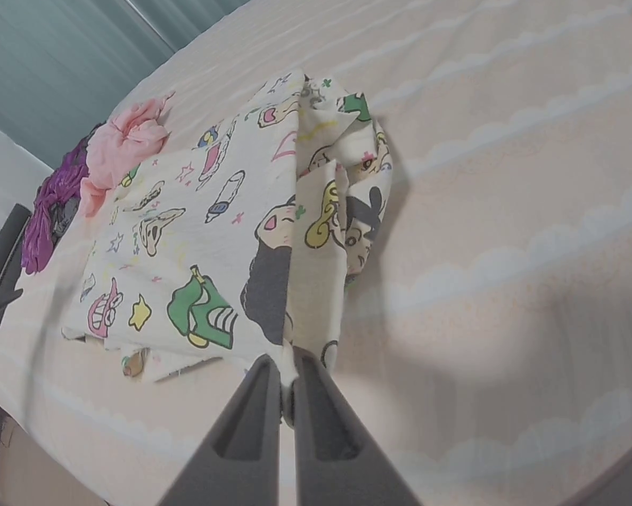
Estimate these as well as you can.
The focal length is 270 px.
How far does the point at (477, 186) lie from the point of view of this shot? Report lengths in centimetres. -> 13.6 centimetres
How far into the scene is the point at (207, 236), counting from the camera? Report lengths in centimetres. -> 13.2 centimetres
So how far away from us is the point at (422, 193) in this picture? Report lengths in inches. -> 5.9 inches
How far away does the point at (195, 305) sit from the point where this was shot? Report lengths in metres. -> 0.116 metres
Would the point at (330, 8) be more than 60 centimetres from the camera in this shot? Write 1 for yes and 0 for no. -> 0
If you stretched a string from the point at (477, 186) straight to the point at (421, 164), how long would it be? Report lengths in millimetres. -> 37 millimetres
